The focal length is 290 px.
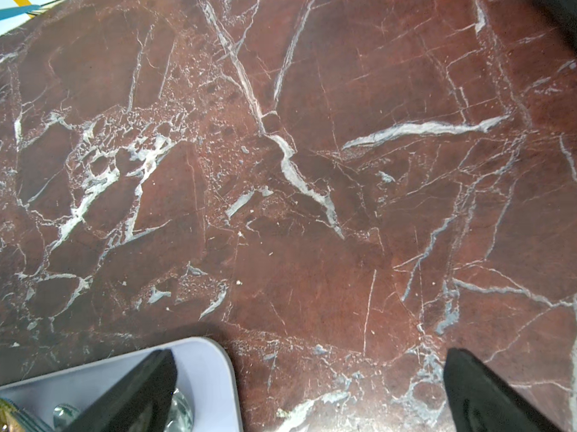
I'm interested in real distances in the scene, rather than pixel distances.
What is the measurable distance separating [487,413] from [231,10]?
371 mm

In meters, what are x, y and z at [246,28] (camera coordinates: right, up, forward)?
(-0.044, 0.187, 0.301)

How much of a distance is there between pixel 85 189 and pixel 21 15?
0.328 metres

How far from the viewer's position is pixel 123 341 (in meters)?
0.291

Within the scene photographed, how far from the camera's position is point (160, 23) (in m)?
0.342

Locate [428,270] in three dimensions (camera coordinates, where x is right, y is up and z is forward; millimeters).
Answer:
(107, -39, 215)

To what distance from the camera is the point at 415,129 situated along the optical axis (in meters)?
0.232

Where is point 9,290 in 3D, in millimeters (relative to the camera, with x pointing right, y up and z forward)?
(-311, -77, 348)

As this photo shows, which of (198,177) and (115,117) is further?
(115,117)

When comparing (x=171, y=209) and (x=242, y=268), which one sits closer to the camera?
(x=242, y=268)

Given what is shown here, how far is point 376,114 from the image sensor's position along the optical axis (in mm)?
244

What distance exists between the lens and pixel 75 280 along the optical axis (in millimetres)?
320

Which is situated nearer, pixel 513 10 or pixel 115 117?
pixel 513 10

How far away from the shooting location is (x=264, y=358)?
0.246 metres

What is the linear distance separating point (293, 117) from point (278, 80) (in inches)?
1.64

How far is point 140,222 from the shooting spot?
30.6 cm

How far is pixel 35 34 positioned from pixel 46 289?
1.090 feet

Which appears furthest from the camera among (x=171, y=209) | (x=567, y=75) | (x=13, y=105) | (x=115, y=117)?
(x=13, y=105)

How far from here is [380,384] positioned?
21.5 cm

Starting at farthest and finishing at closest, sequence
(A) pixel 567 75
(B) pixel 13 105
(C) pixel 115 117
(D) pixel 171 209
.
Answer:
(B) pixel 13 105
(C) pixel 115 117
(D) pixel 171 209
(A) pixel 567 75

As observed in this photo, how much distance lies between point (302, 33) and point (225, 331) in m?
0.273

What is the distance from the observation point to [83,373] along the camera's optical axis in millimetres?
296

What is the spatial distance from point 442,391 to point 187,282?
223 millimetres
